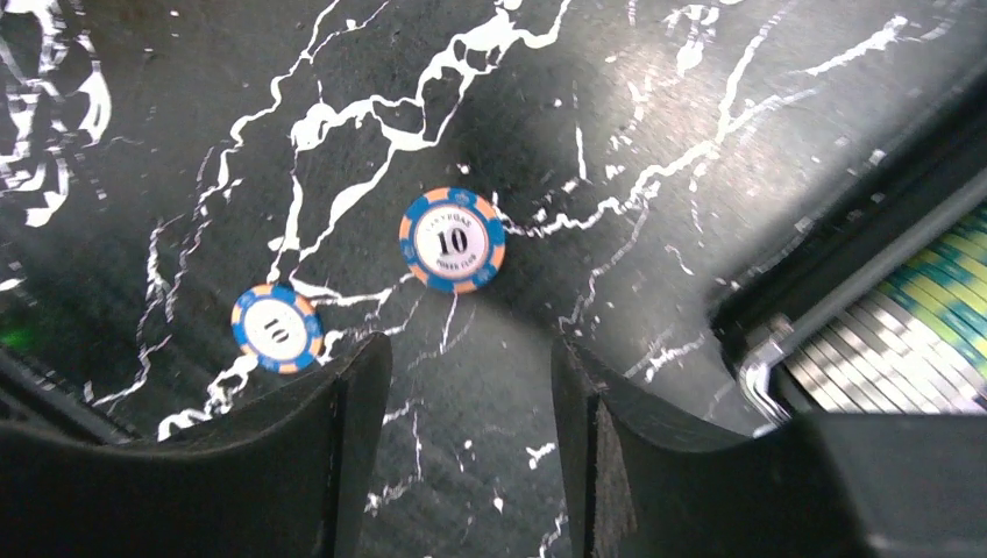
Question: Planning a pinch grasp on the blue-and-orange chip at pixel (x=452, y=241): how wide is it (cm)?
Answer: 4.0cm

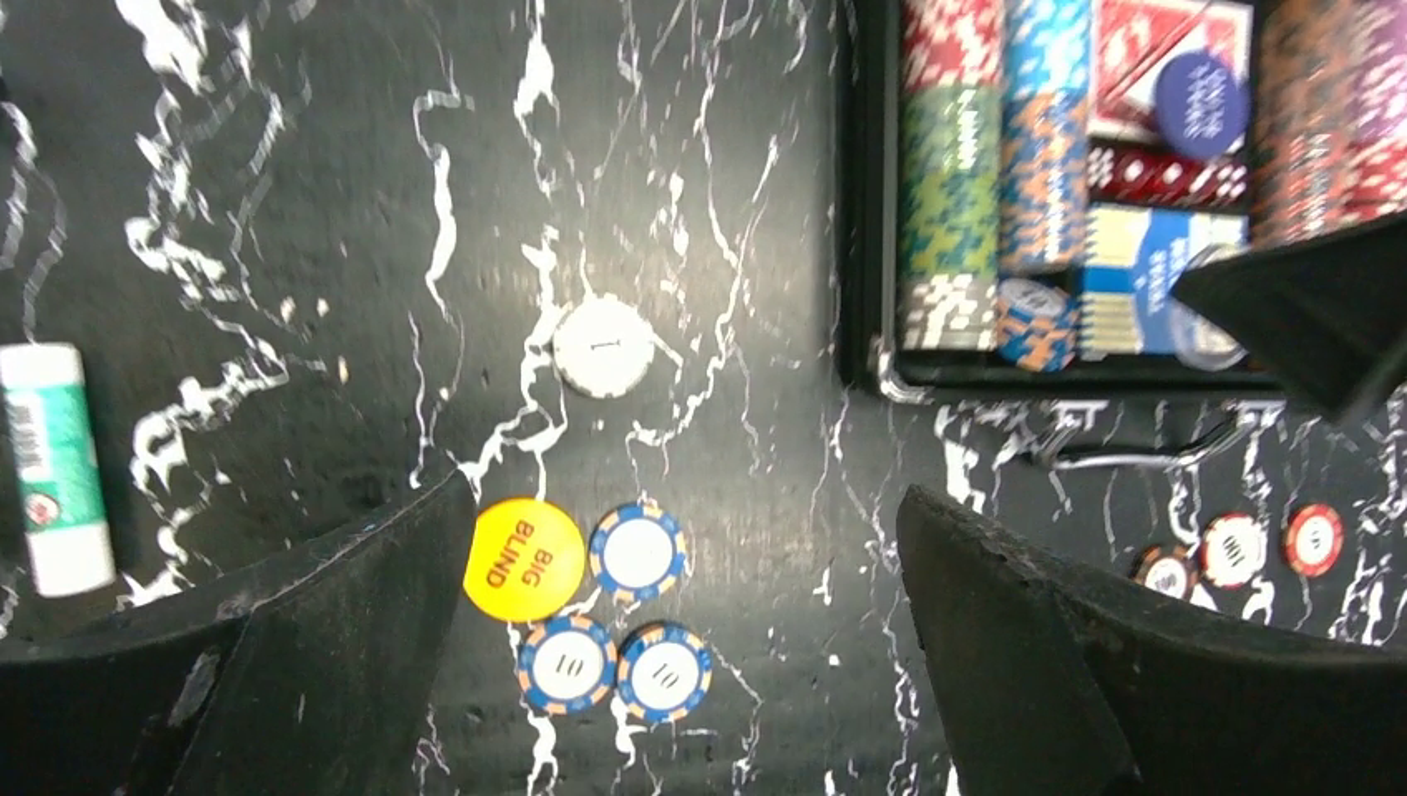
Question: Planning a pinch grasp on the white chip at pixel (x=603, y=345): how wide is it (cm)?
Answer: 3.9cm

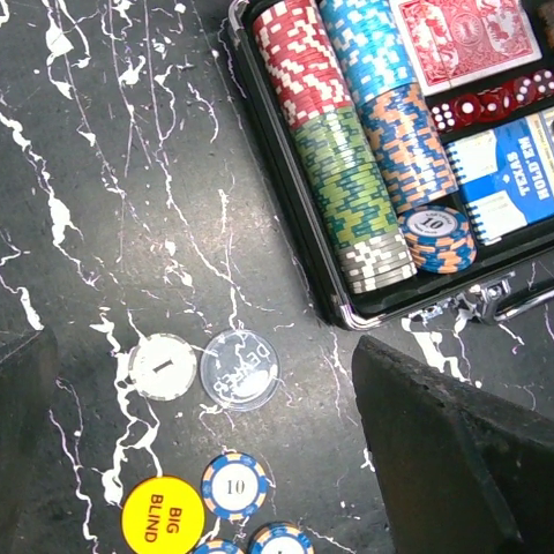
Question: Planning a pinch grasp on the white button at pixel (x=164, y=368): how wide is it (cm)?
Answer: 4.0cm

